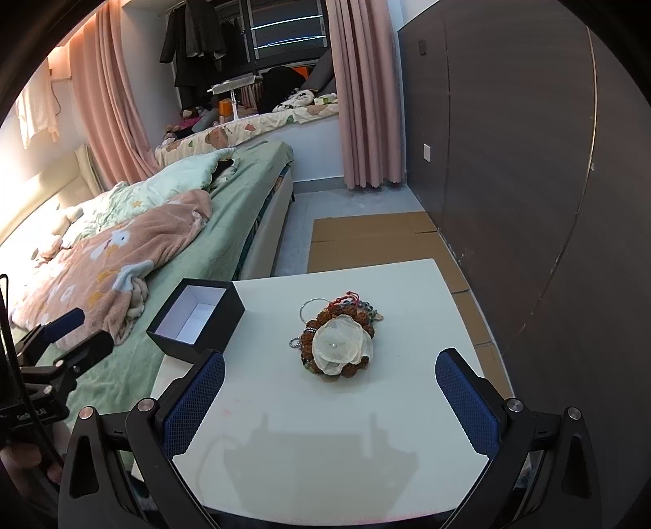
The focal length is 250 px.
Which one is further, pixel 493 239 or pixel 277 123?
pixel 277 123

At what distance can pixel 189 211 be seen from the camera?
24.67 inches

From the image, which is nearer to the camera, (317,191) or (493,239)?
(493,239)

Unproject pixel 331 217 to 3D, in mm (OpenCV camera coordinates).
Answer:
(12, -378, 1489)

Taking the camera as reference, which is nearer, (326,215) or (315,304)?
(315,304)

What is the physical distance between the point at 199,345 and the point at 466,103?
1.073 m

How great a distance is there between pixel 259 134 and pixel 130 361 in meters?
1.675

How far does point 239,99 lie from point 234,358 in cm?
253.9

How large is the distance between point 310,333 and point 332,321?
0.031 m

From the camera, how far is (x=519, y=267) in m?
0.579

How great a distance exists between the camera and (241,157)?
4.068 ft

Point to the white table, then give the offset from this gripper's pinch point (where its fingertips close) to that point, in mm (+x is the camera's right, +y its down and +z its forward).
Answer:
[326, 440], offset (-5, 132, 96)

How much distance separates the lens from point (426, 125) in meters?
1.097

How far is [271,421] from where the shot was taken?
246 mm

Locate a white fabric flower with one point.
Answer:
[341,345]

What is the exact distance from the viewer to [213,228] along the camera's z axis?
0.637m

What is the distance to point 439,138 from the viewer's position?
0.985 m

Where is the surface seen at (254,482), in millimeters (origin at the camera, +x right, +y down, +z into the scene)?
(-78, 212, 190)

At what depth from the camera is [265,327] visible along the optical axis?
1.161 feet
